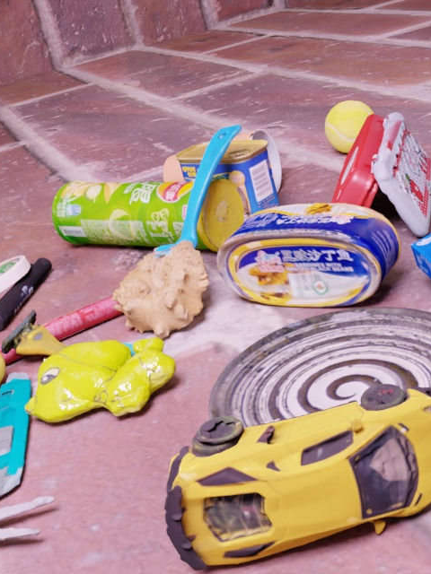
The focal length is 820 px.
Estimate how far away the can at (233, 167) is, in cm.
87.1
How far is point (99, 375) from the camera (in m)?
0.574
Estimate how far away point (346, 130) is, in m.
0.998
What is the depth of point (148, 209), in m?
0.824
